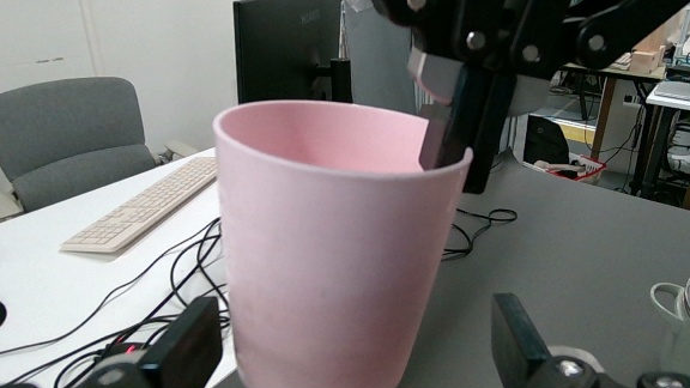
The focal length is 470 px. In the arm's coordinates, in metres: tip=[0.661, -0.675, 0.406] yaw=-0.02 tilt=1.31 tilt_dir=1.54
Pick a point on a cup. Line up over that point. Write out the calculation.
Cup: pixel (337, 289)
Spot straight below the gripper: (358, 336)
Offset right in the image ≈ -0.006 m
Offset up in the image ≈ -0.006 m (as if seen from straight overhead; perspective puts the point's pixel above the landing spot)
Image right, in the arm's axes = (cos(yaw), sin(yaw)) = (cos(-0.02), sin(-0.02)) = (1.000, -0.020)
Image up, in the arm's axes = (-sin(yaw), cos(yaw)) = (0.020, 1.000)
Move = offset right × image right + offset up × image up = -0.006 × (1.000, -0.020) + (-0.006) × (0.020, 1.000) = (-0.006, -0.006) m
Goal = tip + move = (0.661, -0.675) + (-0.006, -0.006) = (0.655, -0.681) m
Length of the move = √((-0.006)² + (-0.006)²) = 0.008 m
Lined up to begin with (within 0.02 m)? 0.008 < 0.02, so yes
